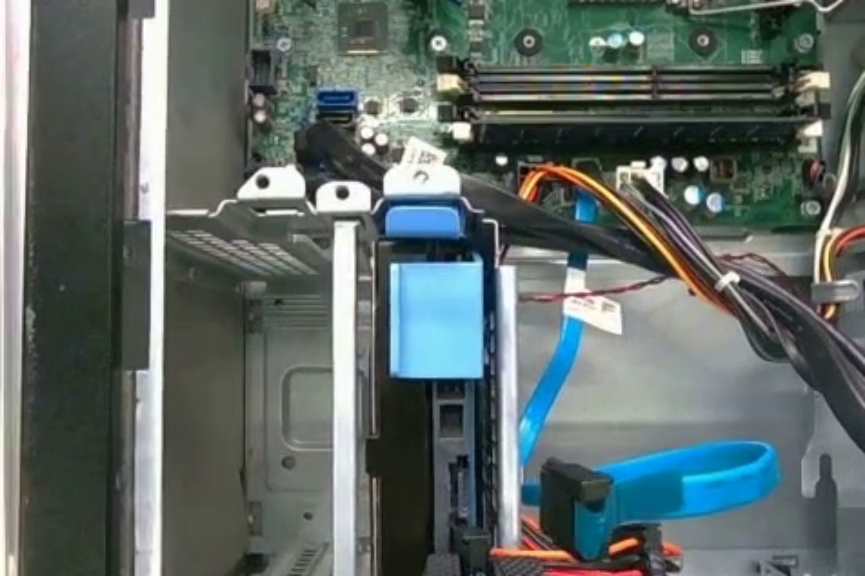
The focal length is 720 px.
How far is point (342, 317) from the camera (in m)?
0.166
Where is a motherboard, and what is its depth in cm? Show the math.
Position in the image: (486, 20)
Edges: (255, 49), (816, 49)
Apparent span = 816 - 255 = 561 px
Actual span ≈ 23.8 cm
Distance = focal length · actual span / apparent span = 720 · 23.8 / 561 = 30.5 cm
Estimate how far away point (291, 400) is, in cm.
31.6
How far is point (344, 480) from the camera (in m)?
0.164
